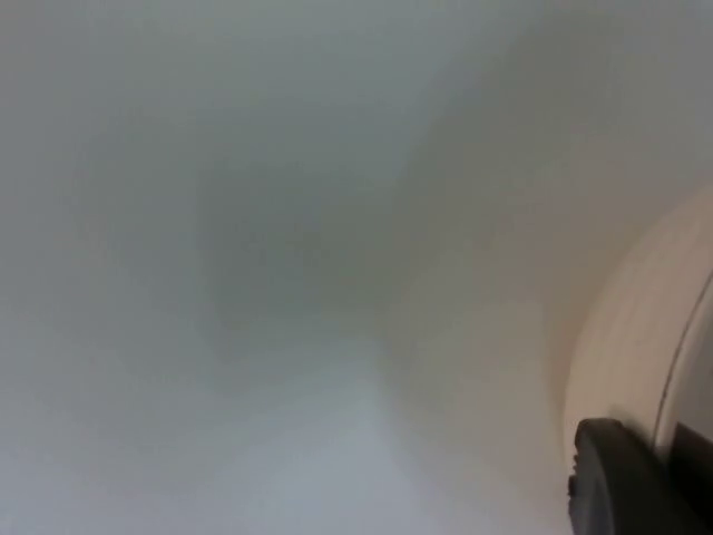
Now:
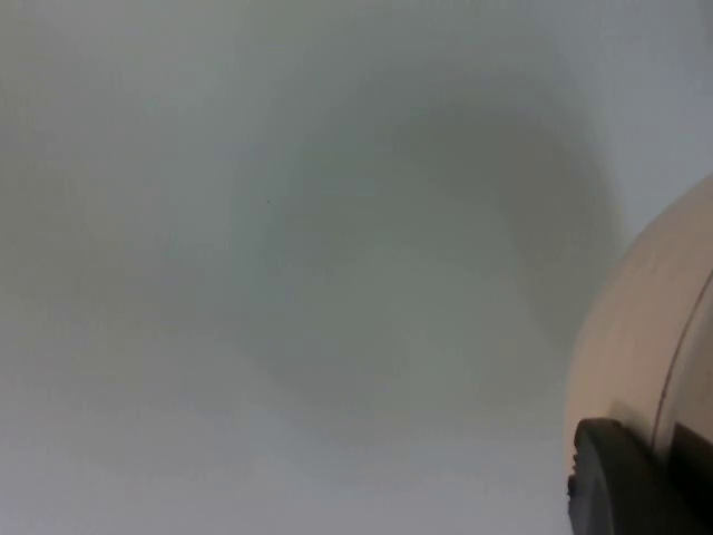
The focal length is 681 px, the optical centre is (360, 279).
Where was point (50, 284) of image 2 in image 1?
out of view
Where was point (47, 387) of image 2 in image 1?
out of view
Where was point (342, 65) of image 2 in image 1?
out of view
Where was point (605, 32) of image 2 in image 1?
out of view
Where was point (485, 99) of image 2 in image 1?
out of view
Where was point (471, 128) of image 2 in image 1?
out of view
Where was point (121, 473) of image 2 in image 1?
out of view
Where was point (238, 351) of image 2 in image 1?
out of view
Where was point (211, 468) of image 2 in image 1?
out of view
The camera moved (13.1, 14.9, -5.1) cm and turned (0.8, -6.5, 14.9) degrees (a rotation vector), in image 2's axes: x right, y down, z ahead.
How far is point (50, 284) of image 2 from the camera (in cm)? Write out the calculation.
In image 1: out of view, so can't triangulate
Depth ≈ 21.2 cm
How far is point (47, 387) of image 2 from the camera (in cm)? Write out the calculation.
In image 1: out of view, so can't triangulate
Depth ≈ 21.3 cm
